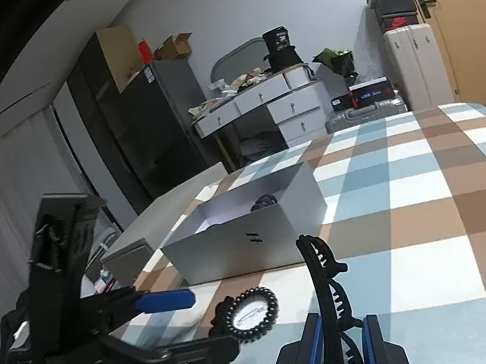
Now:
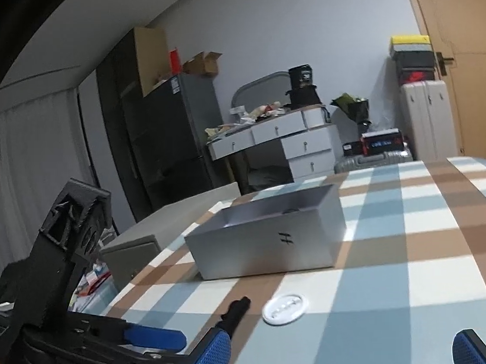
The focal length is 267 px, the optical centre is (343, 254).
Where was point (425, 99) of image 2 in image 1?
[411, 44]
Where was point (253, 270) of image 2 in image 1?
[234, 271]
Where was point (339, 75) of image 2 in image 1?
[317, 31]
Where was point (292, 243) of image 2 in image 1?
[262, 242]
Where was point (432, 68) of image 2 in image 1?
[414, 12]
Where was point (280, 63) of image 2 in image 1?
[253, 31]
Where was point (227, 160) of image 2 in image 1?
[216, 135]
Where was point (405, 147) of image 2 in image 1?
[396, 95]
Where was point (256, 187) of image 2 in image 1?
[250, 156]
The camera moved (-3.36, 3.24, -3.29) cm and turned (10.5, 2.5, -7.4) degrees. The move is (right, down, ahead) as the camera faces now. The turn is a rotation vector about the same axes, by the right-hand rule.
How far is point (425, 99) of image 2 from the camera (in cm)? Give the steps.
In image 1: (411, 44)
Lens distortion: too large to triangulate
Estimated depth ≈ 139.4 cm
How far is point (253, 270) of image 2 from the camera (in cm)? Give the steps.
In image 1: (234, 271)
Lens distortion: too large to triangulate
Estimated depth ≈ 29.1 cm
